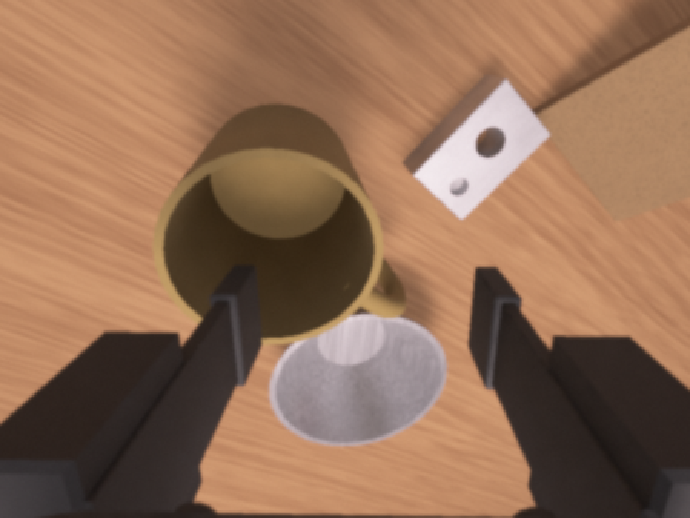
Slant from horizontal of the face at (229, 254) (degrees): 90
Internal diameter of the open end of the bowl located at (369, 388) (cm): 9.6
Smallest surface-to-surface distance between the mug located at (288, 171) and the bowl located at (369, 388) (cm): 1.3
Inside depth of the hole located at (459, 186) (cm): 0.8
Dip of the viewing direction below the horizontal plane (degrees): 59
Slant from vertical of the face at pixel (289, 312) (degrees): 0
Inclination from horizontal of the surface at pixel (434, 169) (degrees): 1
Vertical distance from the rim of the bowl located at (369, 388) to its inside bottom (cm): 3.8
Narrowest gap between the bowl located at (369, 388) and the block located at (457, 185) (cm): 6.0
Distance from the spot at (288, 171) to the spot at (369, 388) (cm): 15.5
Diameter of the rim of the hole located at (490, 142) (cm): 1.6
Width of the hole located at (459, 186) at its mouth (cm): 1.0
